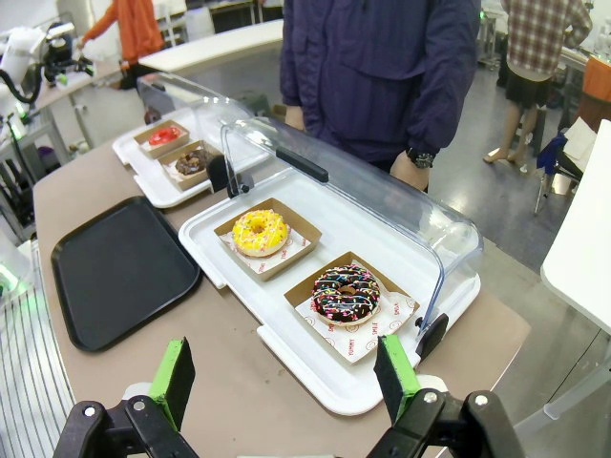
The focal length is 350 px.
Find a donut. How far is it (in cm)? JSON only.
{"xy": [347, 291], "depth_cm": 45.9}
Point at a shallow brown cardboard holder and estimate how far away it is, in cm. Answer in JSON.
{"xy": [298, 223], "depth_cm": 59.5}
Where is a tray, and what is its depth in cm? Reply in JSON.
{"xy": [121, 267], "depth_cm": 57.6}
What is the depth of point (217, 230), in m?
0.589
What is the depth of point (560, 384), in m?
1.085
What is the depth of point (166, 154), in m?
0.848
